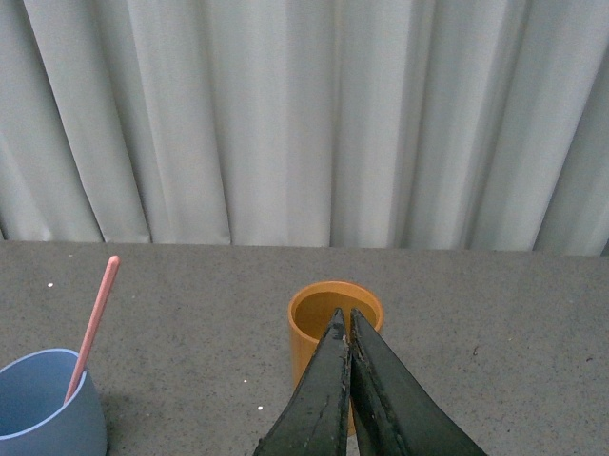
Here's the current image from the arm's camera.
Input: Is the gripper going to be short of the blue cup even after moving 3.5 cm in the direction it points? Write 1 for yes and 0 for no.
Output: 1
Input: Estimate the sideways and vertical offset of the blue cup from the gripper's line of sight. Answer in cm.
Output: 18.4 cm left and 16.6 cm down in the gripper's own frame.
